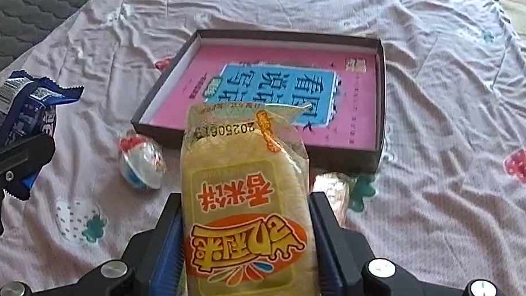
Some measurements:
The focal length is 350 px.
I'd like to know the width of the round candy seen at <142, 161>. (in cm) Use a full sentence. The true width of the round candy seen at <142, 161> is 5.0 cm.
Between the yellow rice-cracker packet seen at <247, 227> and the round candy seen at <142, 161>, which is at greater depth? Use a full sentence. In this photo, of the yellow rice-cracker packet seen at <247, 227> and the round candy seen at <142, 161>, the more distant one is the round candy.
